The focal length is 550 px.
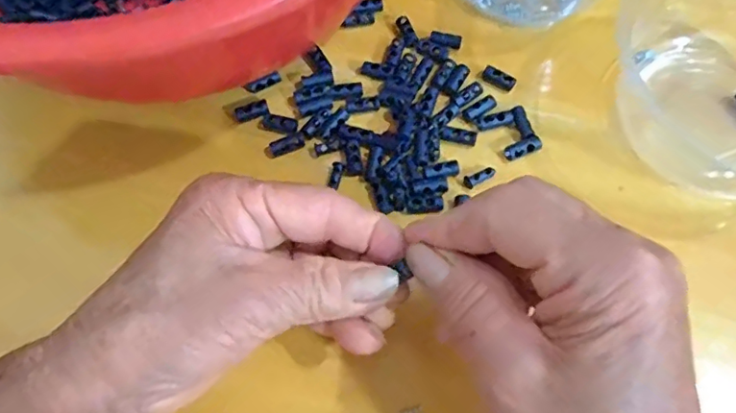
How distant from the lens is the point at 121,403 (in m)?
0.181

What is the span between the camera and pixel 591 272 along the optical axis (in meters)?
0.153

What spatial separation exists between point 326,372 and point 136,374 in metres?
0.093

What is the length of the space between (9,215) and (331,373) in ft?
0.636

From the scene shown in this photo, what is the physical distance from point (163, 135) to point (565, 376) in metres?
0.245

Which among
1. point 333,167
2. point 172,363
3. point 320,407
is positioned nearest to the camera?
point 172,363

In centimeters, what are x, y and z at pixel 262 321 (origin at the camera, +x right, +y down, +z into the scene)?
(-3.5, 3.9, 18.4)

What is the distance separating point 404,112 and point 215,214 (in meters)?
0.135

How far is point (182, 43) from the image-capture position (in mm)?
186

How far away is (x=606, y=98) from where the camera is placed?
0.976 ft

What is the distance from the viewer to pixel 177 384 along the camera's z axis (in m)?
0.184

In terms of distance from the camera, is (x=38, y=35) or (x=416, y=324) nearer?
(x=38, y=35)

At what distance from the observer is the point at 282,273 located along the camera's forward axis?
19.5cm

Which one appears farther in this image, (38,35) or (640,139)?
(640,139)

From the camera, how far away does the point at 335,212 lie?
20.7 centimetres

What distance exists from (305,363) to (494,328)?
0.352 ft

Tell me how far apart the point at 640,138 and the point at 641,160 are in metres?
0.013

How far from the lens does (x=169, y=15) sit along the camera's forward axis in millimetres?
183

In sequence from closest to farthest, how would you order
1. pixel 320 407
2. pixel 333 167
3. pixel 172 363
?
pixel 172 363 → pixel 320 407 → pixel 333 167

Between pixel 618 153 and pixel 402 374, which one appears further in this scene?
pixel 618 153

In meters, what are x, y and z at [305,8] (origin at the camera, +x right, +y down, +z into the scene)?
(-0.022, -0.070, 0.194)

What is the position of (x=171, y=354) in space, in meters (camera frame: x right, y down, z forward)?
(-0.064, 0.049, 0.179)

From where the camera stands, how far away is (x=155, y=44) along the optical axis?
0.603 feet
